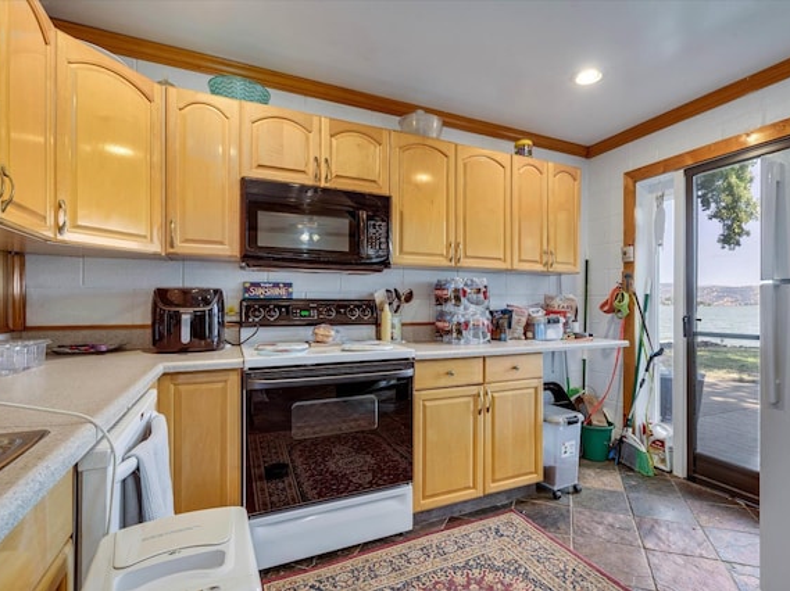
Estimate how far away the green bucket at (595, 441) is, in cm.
287.3
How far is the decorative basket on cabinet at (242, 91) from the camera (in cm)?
194.9
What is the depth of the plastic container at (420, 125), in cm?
237.5
